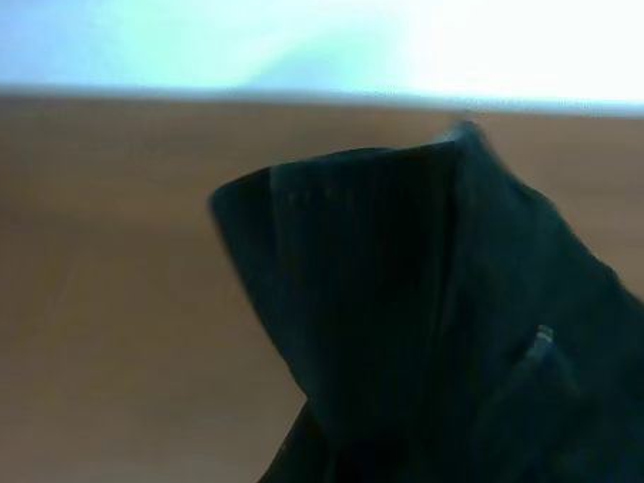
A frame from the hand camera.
Which lies at a shorter distance from the camera: the black garment near 468,311 or the spot at pixel 222,40?
[1] the black garment near 468,311
[2] the spot at pixel 222,40
1
The spot at pixel 238,295 closer than the spot at pixel 577,205?
[1] No
[2] Yes
1
closer to camera: the spot at pixel 154,382 or the spot at pixel 258,127?
[1] the spot at pixel 258,127
[2] the spot at pixel 154,382
2
At what distance from the camera does the spot at pixel 596,167 appear?
[1] 313mm
[2] 1104mm
[3] 2071mm
[4] 588mm
1
What's the range from the camera to the spot at pixel 183,336?
[1] 221mm
[2] 350mm
2
